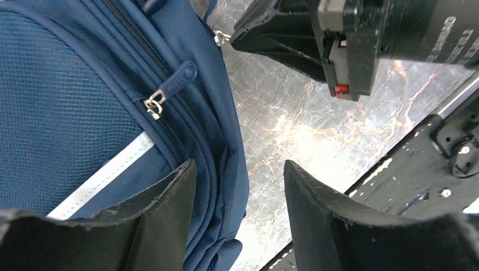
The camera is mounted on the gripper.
Q1. Am I to the right of the bag near (102,131), meaning I should slide left? Yes or no?
A1. Yes.

Q2. How far back from the lens is the bag near (102,131)?
A2. 140 millimeters.

